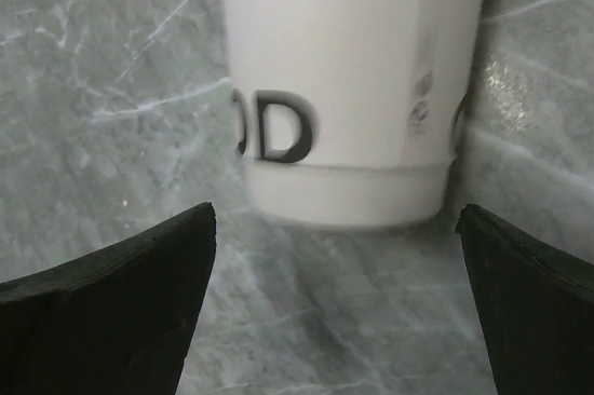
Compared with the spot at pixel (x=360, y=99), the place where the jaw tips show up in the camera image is lower.
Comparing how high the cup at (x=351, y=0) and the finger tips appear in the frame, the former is higher.
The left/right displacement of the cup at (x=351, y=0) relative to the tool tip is 5 millimetres to the right.
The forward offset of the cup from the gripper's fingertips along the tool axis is 14 millimetres.
